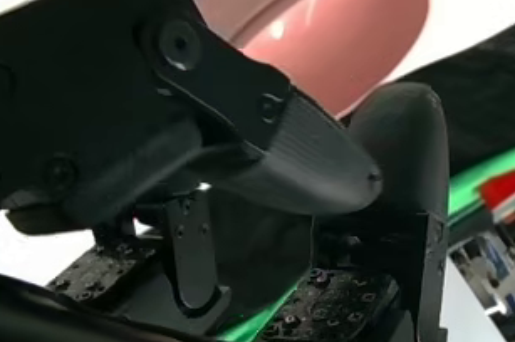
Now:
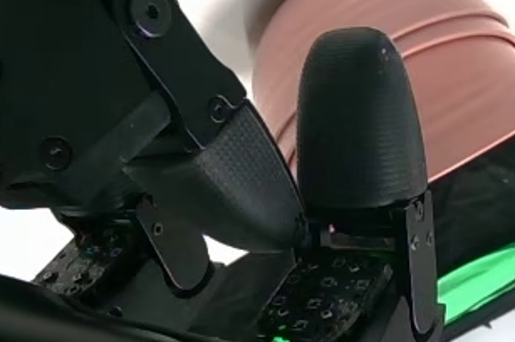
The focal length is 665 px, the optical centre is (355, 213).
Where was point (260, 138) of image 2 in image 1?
on the gripper
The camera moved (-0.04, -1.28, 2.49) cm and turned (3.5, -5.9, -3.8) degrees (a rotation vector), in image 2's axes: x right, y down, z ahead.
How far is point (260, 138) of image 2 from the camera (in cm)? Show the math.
Match in image 1: it moves with the camera, so can't triangulate
Depth by eye ≈ 10.1 cm
